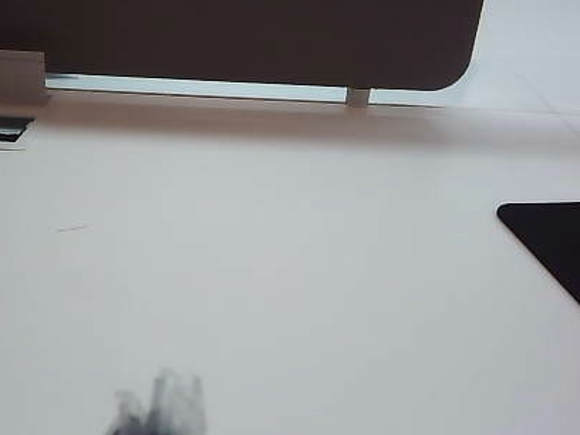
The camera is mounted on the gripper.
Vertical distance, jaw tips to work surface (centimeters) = 16.4
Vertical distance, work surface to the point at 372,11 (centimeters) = 9.9
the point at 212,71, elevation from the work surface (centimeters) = 3.2
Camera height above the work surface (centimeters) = 24.1
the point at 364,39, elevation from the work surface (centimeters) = 7.1
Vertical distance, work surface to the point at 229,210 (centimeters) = 0.0
